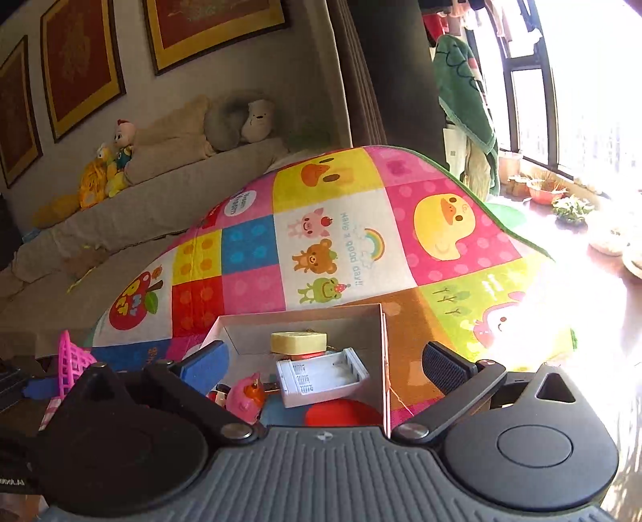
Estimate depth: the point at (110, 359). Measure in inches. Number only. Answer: 16.1
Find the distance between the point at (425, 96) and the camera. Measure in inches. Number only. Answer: 35.2
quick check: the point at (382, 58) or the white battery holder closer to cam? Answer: white battery holder
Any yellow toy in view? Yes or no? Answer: yes
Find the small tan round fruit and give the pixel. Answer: small tan round fruit not found
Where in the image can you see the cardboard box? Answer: (301, 321)
